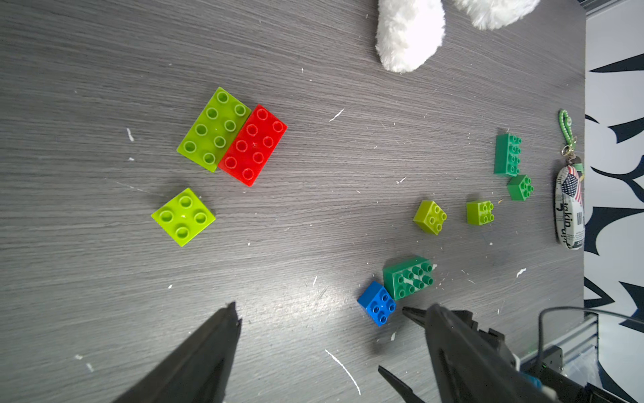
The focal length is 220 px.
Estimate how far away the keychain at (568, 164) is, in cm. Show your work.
Actual size ≈ 27.7 cm
Opposite edges: (568, 114), (569, 248)
Apparent size = √((569 − 568)² + (248 − 114)²) = 134 px
Distance = focal length × actual size ÷ apparent size = 220 × 27.7 ÷ 134 = 45.5 cm
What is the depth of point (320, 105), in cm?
24.6
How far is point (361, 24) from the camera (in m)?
0.27
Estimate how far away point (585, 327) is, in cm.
55.3
